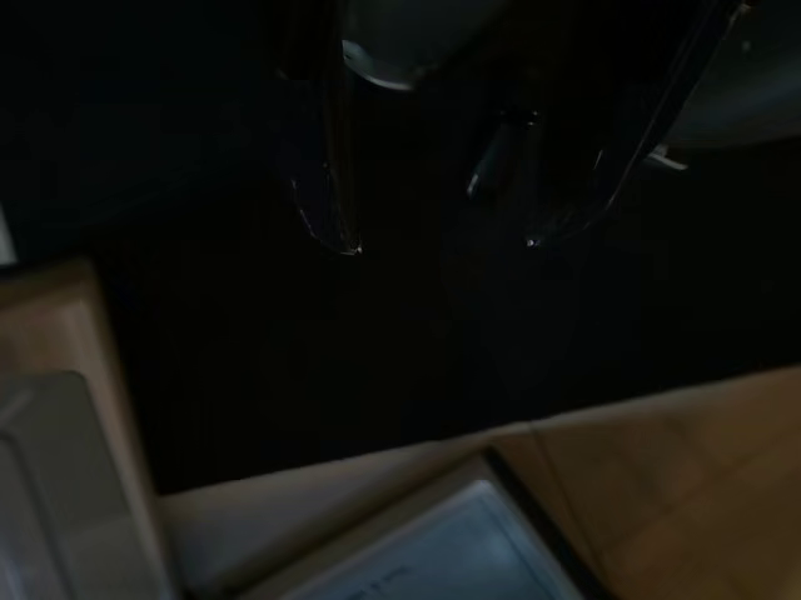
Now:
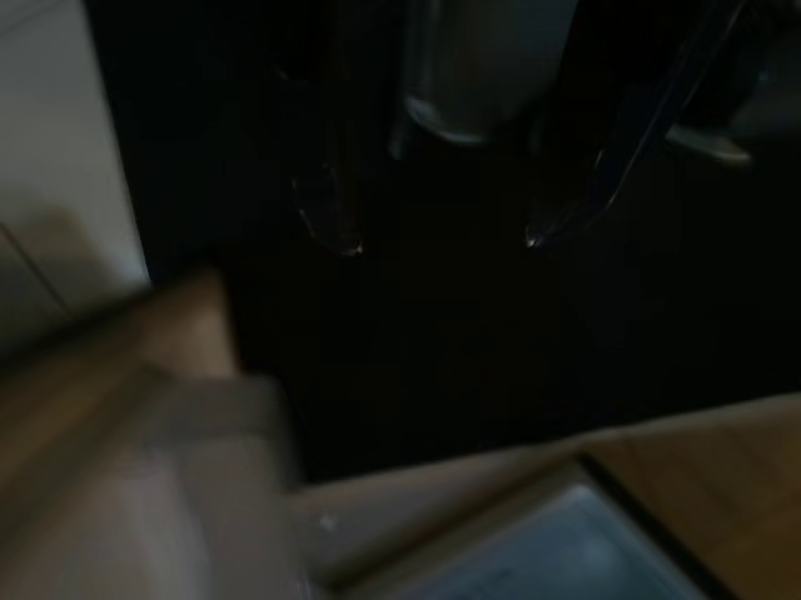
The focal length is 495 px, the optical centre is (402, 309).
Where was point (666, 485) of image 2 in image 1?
[577, 478]
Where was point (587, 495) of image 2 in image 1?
[488, 491]
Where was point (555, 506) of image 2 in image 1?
[455, 503]
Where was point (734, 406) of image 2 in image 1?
[642, 398]
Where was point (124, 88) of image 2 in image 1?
out of view
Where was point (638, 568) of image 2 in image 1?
[528, 562]
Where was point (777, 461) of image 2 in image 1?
[684, 451]
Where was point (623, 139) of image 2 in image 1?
on the gripper
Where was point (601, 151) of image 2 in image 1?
on the gripper
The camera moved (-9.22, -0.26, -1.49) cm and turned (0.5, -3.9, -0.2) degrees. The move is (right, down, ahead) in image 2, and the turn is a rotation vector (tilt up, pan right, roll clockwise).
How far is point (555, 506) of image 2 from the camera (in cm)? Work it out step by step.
Match in image 1: (455, 503)
Lens distortion: small
Corrected for the turn = (455, 503) rotated by (-0.5, 3.9, 0.2) degrees = (489, 510)
Parallax in x = 489 - 555 = -66 px
Pixels from centre = 489 - 402 = 87 px
Depth = (focal length × move right - pixels from centre × move ahead) / parallax = (495 × (-9.22) - 87 × (-1.49)) / (-66) = (-4563.9 - (-129.63)) / (-66) = -4434.27 / (-66) = 67.2 cm
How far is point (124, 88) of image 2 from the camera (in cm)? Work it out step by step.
Match in image 1: out of view, so can't triangulate
Estimated depth ≈ 55.0 cm
